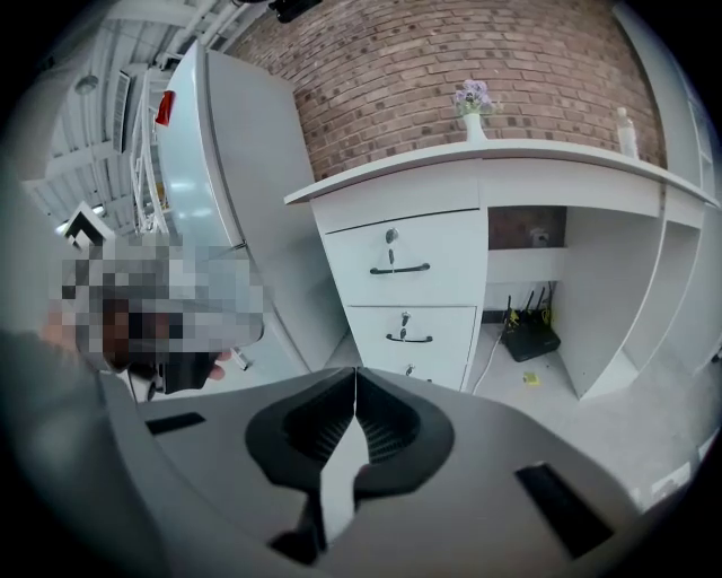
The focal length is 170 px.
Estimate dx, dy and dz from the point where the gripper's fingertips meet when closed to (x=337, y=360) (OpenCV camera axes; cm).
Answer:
(-9.7, 31.8, 71.3)

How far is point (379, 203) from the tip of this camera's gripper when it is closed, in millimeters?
267

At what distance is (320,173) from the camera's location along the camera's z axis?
2.628ft

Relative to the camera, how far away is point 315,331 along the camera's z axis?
29.32 inches

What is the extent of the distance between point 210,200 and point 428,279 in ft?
1.965

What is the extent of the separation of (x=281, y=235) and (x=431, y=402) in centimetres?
66.2

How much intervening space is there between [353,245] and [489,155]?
0.275 meters

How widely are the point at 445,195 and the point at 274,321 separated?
600 millimetres

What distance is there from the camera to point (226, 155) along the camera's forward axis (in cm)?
35.9

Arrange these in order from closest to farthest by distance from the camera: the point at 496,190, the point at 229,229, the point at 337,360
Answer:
the point at 496,190 < the point at 229,229 < the point at 337,360

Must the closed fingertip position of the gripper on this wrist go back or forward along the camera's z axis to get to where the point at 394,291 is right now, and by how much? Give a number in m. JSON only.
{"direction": "forward", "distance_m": 0.245}

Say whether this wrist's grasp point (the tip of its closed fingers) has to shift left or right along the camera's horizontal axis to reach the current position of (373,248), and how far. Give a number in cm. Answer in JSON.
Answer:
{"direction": "right", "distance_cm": 3.7}

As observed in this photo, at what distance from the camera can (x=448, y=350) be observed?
14.85 inches

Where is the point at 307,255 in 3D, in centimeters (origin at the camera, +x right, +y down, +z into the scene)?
(-22.3, -13.7, 72.5)

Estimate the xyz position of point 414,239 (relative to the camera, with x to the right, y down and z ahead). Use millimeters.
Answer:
(98, -83, 286)

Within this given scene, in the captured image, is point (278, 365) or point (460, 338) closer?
point (460, 338)

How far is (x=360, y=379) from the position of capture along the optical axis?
0.095m

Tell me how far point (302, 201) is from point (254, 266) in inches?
11.44

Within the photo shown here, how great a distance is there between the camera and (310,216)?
753mm

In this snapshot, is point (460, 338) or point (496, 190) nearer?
point (496, 190)

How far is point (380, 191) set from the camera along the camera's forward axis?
26.8 centimetres

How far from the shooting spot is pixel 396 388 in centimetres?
7.3

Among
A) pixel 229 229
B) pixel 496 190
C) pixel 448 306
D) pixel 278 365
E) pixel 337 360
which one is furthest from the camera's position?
pixel 337 360

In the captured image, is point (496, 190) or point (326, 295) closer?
point (496, 190)

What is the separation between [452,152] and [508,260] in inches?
24.96

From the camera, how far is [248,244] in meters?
0.465

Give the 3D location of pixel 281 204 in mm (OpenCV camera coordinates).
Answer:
(-295, -315, 588)
